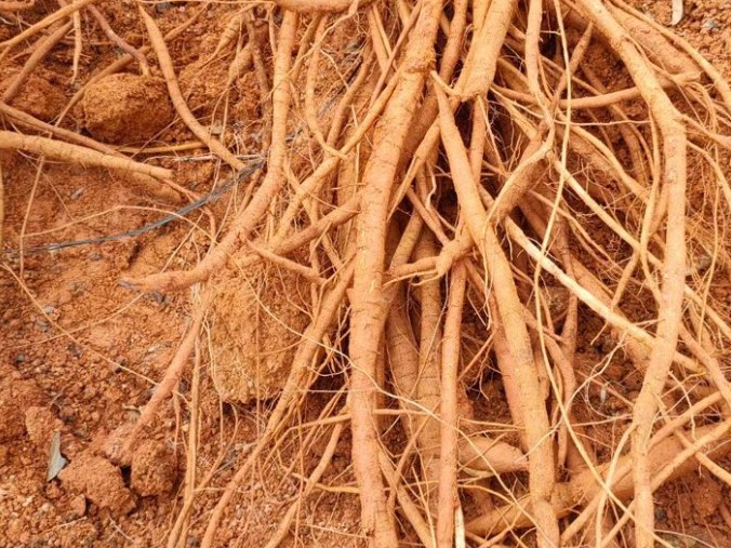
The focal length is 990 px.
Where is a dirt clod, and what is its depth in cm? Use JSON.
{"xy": [255, 332], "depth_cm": 99.1}
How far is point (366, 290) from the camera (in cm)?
89.7
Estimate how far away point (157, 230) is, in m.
1.140
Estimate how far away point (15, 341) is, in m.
1.063
